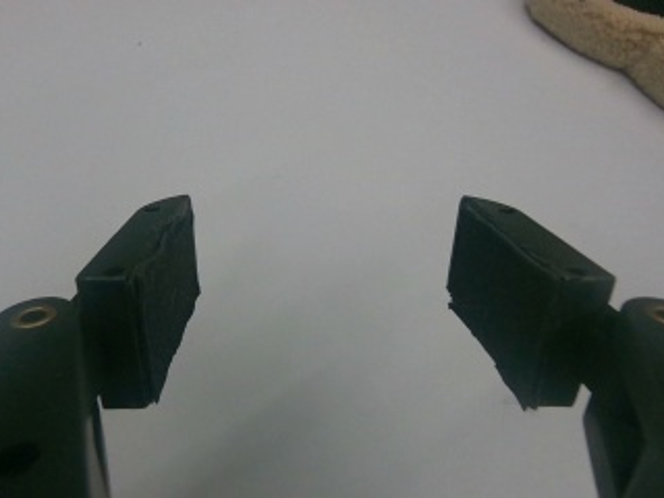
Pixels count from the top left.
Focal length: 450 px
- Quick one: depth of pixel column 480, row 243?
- It's about 3.8 inches away.
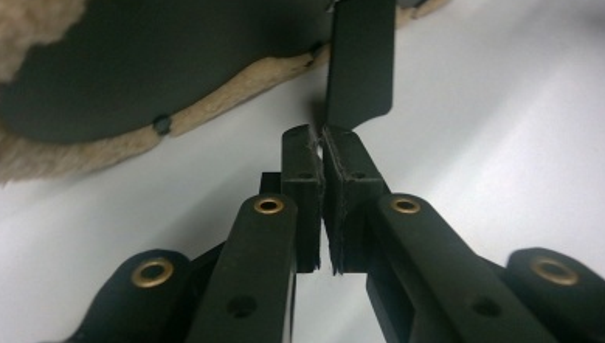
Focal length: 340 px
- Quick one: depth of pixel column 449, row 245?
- It's about 2.6 inches away.
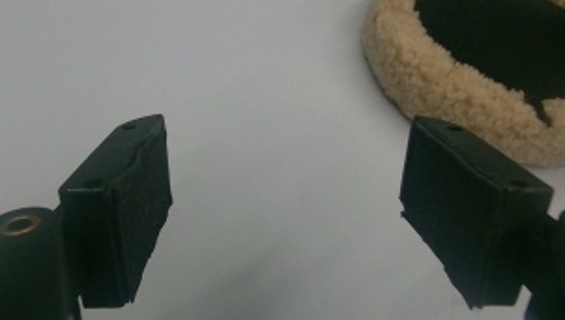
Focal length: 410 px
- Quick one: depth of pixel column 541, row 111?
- It's about 6.7 inches away.
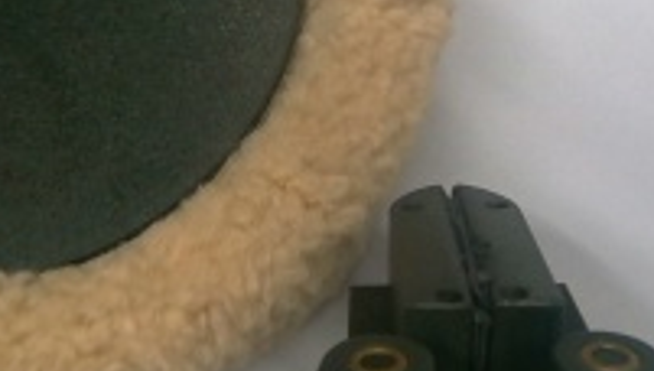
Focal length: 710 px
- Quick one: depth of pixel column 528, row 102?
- It's about 5.1 inches away.
